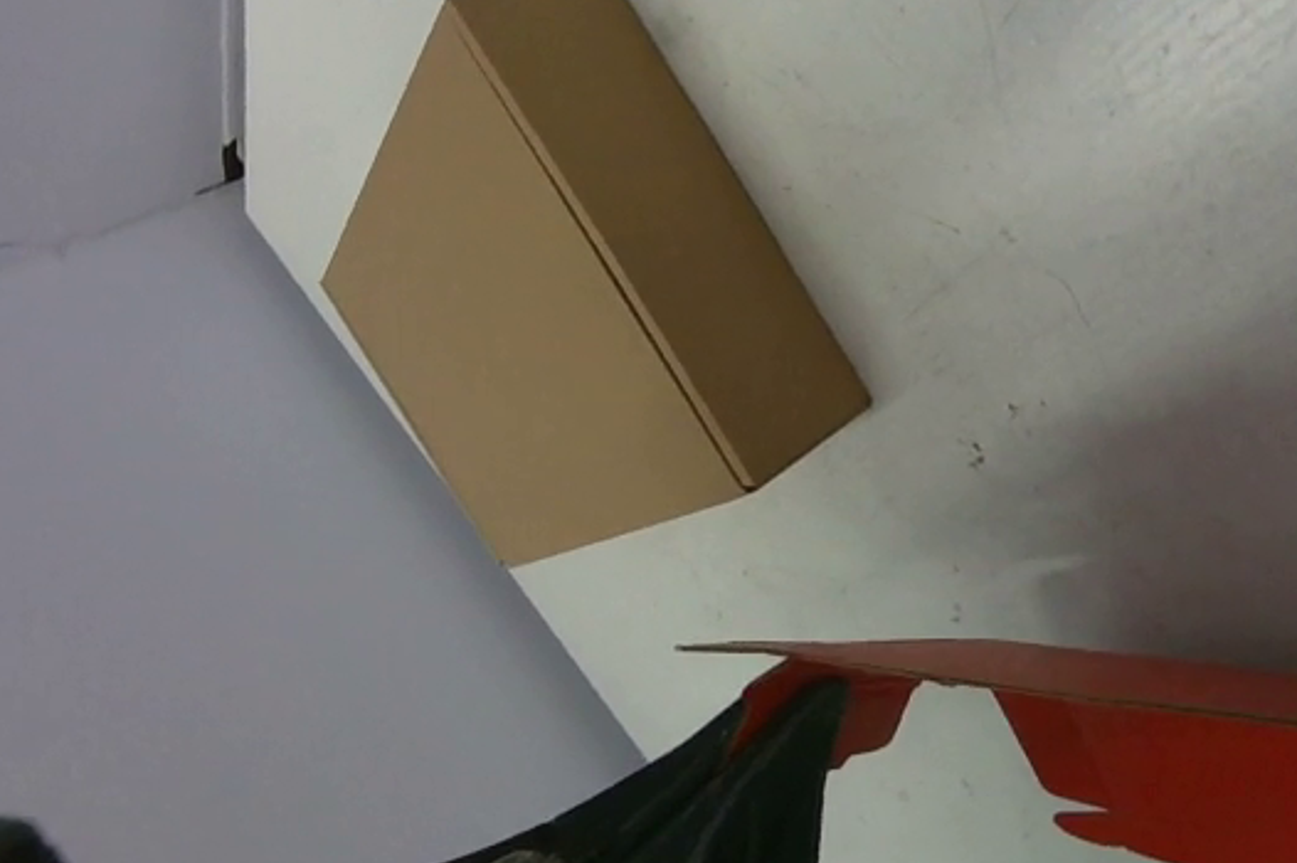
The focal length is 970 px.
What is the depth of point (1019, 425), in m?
0.314
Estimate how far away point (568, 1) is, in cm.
31.5
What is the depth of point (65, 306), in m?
0.683
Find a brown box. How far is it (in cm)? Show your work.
Pixel: (580, 314)
Opposite edges: (421, 57), (702, 507)
Span in pixels = sqrt((702 - 421)^2 + (507 - 57)^2) = 531 px
Actual span: about 17.9 cm
Distance = focal length * actual span / span in pixels = 970 * 17.9 / 531 = 32.7 cm
